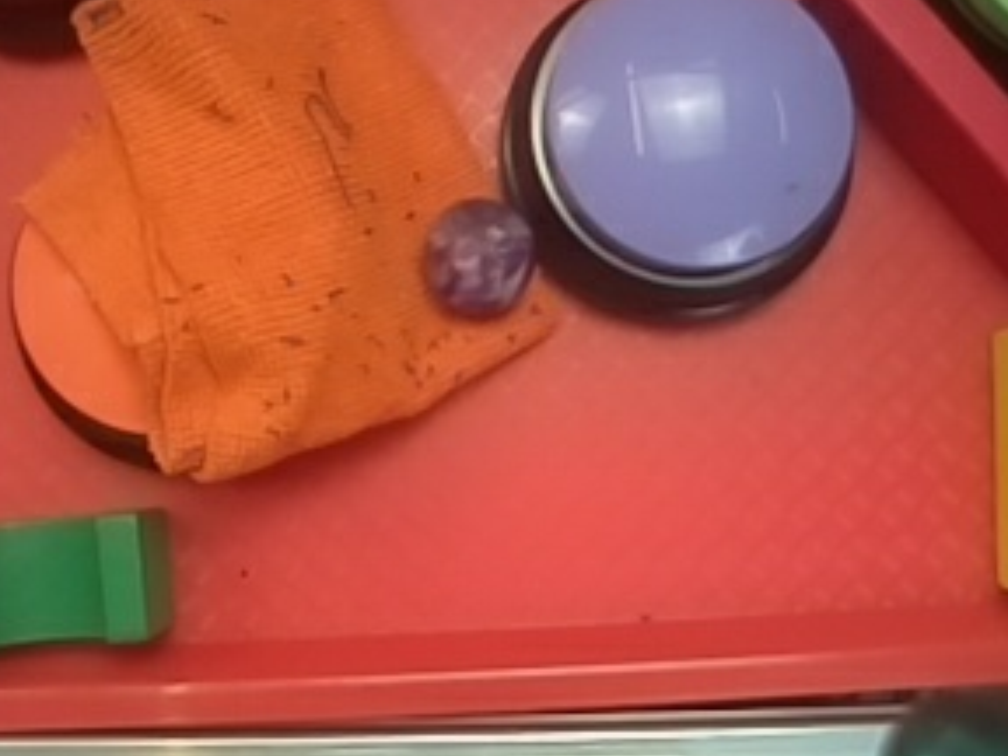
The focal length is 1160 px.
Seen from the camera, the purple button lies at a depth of 25.7 cm.
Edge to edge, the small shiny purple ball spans 2.5 cm.
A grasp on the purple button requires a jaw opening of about 7.8 cm.
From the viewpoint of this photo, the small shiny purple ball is 25.9 cm away.
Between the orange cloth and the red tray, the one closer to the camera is the orange cloth.
